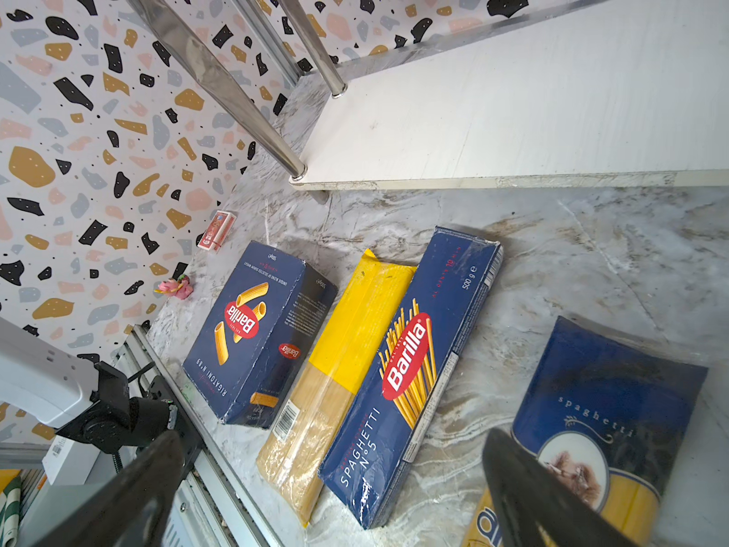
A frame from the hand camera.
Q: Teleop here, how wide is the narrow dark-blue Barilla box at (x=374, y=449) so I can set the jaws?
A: roughly 6.9 centimeters
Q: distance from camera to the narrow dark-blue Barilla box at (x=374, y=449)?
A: It's 26.9 centimeters away.
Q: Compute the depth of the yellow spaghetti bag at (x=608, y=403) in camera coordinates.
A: Around 21.1 centimeters.
